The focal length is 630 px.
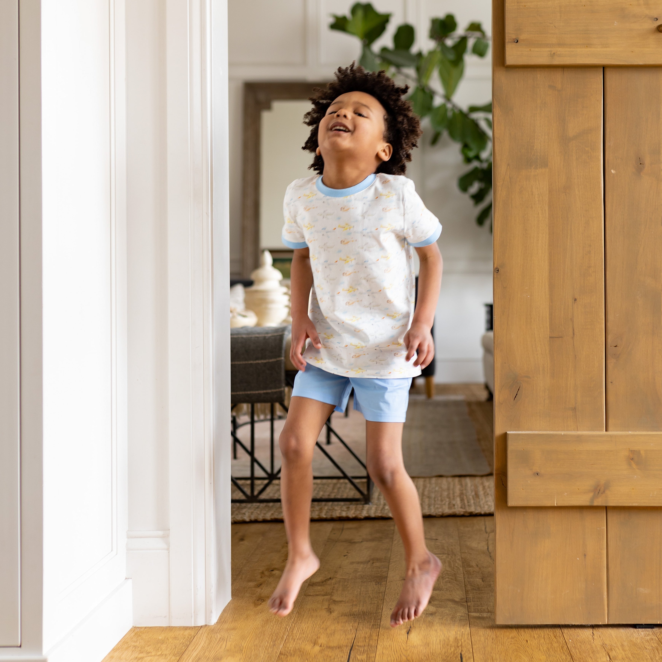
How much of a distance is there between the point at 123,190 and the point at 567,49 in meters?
0.88

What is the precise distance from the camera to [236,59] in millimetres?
5012

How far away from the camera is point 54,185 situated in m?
0.97

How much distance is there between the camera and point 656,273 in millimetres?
1179

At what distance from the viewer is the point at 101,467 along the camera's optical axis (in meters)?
1.14

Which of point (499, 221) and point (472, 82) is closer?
point (499, 221)

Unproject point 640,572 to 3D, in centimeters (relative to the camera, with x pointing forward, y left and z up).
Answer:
(118, -58, -46)

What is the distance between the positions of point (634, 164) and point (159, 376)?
999 mm

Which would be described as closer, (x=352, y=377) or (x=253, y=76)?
(x=352, y=377)

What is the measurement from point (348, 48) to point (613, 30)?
417 cm

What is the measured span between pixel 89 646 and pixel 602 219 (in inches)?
46.5

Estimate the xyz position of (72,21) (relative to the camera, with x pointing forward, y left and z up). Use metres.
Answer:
(1.04, 0.43, 0.51)

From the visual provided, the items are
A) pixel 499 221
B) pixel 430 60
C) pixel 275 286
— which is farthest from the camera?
pixel 430 60

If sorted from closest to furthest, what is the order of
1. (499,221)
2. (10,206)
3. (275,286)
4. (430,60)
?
(10,206), (499,221), (275,286), (430,60)

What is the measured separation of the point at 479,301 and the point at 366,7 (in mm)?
2355

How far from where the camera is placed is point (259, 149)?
16.3 ft

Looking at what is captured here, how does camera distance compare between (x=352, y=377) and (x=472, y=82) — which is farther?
(x=472, y=82)

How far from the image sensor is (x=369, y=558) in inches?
61.9

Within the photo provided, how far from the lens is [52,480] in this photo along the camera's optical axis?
96cm

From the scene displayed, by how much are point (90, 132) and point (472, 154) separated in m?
4.01

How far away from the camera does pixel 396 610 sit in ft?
3.79

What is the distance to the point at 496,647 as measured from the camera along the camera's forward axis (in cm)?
112

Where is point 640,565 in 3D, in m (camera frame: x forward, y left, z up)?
(1.18, -0.58, -0.44)
